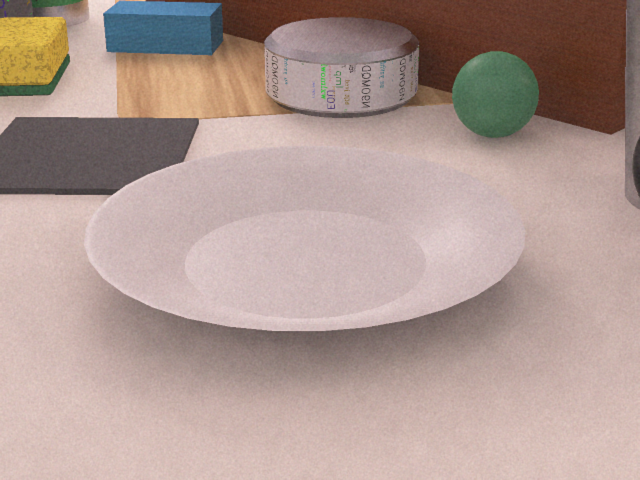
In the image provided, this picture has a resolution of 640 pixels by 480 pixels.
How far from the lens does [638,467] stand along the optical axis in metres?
0.30

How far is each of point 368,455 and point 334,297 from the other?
0.09 metres

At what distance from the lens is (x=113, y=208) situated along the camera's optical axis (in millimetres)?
420

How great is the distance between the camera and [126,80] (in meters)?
0.63

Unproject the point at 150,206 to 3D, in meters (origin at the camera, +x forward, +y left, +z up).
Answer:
(0.432, 0.068, 0.013)

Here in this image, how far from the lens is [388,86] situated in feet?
1.86

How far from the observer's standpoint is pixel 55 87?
2.037 feet

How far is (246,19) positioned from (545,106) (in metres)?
0.23

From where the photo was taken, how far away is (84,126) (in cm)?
55.4

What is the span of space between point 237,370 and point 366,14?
0.34 m

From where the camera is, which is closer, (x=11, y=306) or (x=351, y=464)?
(x=351, y=464)

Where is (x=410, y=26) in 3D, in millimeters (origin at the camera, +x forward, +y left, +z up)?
(616, -52, 122)

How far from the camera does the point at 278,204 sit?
45.5 cm

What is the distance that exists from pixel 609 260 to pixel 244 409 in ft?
0.56

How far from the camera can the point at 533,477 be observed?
298 mm

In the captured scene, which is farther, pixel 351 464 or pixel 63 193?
pixel 63 193
